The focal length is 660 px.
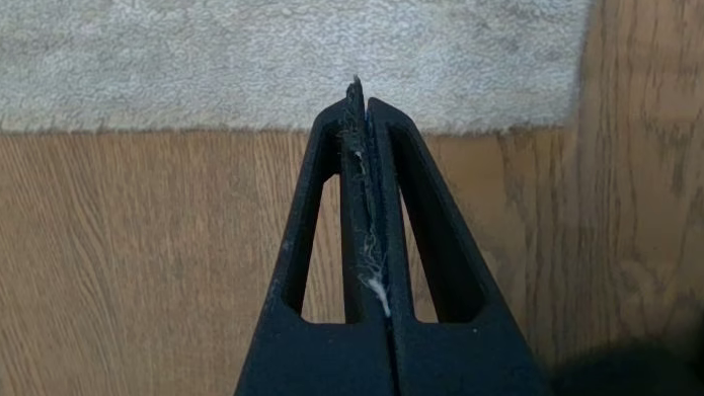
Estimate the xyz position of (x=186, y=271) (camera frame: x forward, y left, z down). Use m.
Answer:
(0.545, 0.140, 0.062)

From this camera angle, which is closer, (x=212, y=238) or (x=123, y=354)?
(x=212, y=238)

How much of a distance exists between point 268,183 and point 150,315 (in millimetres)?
170

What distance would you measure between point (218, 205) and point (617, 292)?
338mm

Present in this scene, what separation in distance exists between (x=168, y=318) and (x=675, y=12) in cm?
46.2

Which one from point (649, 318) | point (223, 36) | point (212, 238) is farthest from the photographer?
point (649, 318)

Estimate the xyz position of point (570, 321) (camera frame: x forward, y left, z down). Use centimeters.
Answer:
(57.8, -18.5, 10.5)

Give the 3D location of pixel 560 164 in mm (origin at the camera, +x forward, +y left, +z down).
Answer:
(508, -158, -26)

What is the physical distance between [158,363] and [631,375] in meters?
0.40

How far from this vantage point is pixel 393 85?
1.482ft

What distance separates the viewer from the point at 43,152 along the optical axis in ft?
1.61

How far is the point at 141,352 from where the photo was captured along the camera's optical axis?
0.59m

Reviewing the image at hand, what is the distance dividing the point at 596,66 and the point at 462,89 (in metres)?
0.10

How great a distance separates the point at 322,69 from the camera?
0.45 m

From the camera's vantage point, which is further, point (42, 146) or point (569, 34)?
point (42, 146)

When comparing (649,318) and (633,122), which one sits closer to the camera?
(633,122)

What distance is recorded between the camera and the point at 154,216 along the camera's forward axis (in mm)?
519

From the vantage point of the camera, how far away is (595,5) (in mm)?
451

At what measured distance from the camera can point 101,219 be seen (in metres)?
0.52

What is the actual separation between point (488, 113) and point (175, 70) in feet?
0.73

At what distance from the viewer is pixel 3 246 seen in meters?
0.53

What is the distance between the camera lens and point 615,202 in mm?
523

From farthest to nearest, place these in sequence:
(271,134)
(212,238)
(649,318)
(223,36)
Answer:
(649,318), (212,238), (271,134), (223,36)
